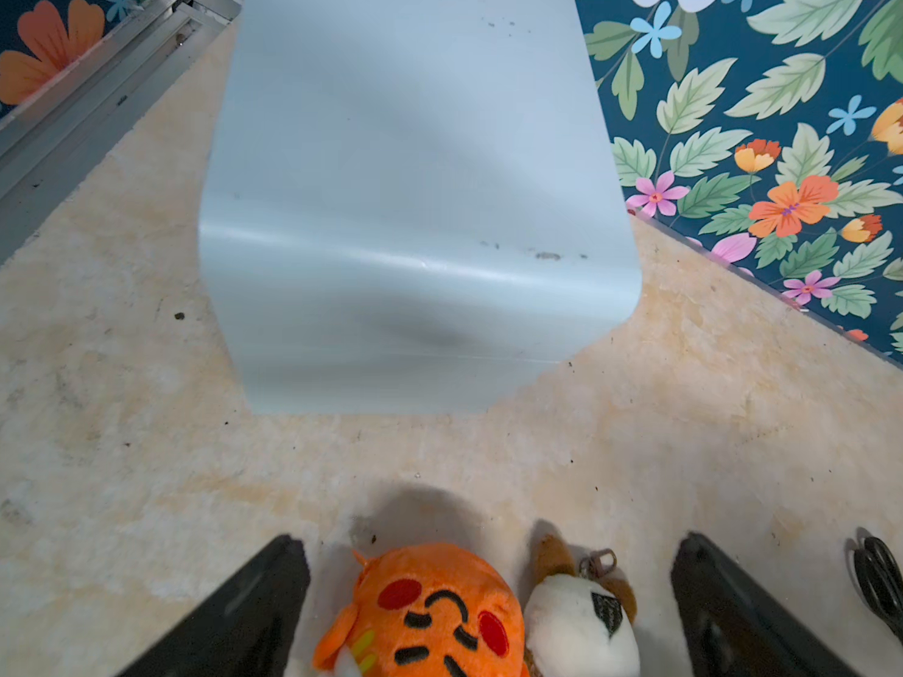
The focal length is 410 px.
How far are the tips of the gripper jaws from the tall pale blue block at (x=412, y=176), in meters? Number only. 0.096
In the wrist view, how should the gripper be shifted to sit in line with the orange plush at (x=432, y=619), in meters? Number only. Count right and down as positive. -0.028, 0.098
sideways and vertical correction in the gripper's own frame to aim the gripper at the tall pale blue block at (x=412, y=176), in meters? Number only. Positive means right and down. -0.025, -0.070
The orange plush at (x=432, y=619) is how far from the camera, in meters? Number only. 0.176
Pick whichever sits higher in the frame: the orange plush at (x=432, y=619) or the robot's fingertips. the robot's fingertips
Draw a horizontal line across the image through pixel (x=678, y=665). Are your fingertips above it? yes
